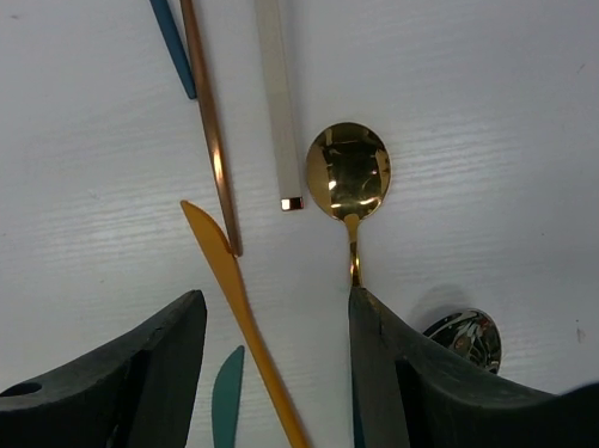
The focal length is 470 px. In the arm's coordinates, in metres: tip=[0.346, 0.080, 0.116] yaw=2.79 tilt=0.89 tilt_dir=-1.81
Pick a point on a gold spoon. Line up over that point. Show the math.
Gold spoon: pixel (347, 158)
Spot straight below the gripper: (308, 278)
Offset right in the picture ~ 0.021 m
Offset up in the picture ~ 0.057 m
Picture right, in the arm's axes = (cos(yaw), sin(yaw)) = (cos(2.79), sin(2.79)) = (-0.939, 0.344)
Picture up, in the arm's axes = (-sin(yaw), cos(yaw)) = (-0.344, -0.939)
Move = offset right * picture right + offset up * picture up = 0.021 * (-0.939, 0.344) + 0.057 * (-0.344, -0.939) = (-0.039, -0.046) m
New position = tip + move = (0.346, 0.080) + (-0.039, -0.046) = (0.307, 0.034) m
Length of the move = sqrt((-0.039)**2 + (-0.046)**2) = 0.060 m
Lined up already (within 0.02 m)? 0.060 >= 0.02, so no
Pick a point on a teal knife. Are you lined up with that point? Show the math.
Teal knife: pixel (225, 403)
Spot straight below the gripper: (308, 278)
Offset right in the picture ~ -0.045 m
Offset up in the picture ~ -0.066 m
Picture right, in the arm's axes = (cos(yaw), sin(yaw)) = (cos(2.79), sin(2.79)) = (-0.939, 0.344)
Picture up, in the arm's axes = (-sin(yaw), cos(yaw)) = (-0.344, -0.939)
Move = offset right * picture right + offset up * picture up = -0.045 * (-0.939, 0.344) + (-0.066) * (-0.344, -0.939) = (0.065, 0.046) m
New position = tip + move = (0.346, 0.080) + (0.065, 0.046) = (0.411, 0.126) m
Length of the move = sqrt(0.065**2 + 0.046**2) = 0.080 m
Lined up (within 0.02 m)? 0.080 >= 0.02, so no
